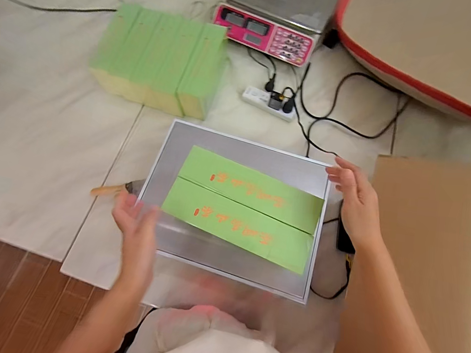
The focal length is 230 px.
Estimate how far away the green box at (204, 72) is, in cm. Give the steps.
Opposite edges: (223, 26), (186, 116)
Real size ≈ 30.4 cm
Size in the image = sqrt((223 - 186)^2 + (116 - 26)^2) = 97 px
Depth = focal length * real size / size in the image = 230 * 30.4 / 97 = 72.1 cm
